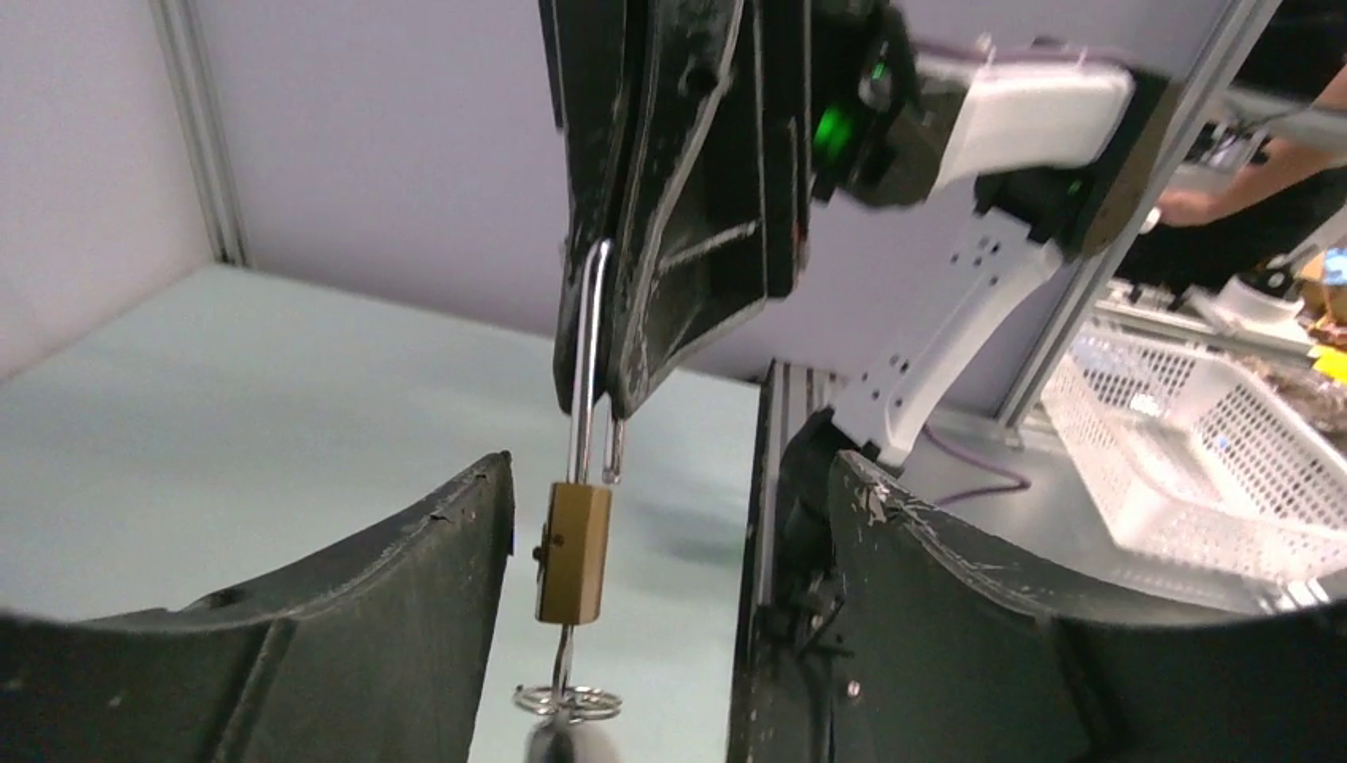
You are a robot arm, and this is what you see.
(1) Can you estimate how long the brass padlock at (x=572, y=552) is in cm?
Solution: 2.6 cm
(2) Camera-to-brass padlock at (x=572, y=552) range in cm?
Solution: 12.8 cm
(3) the brass padlock at (x=572, y=552), width
(Unit: cm)
Solution: 1.2 cm
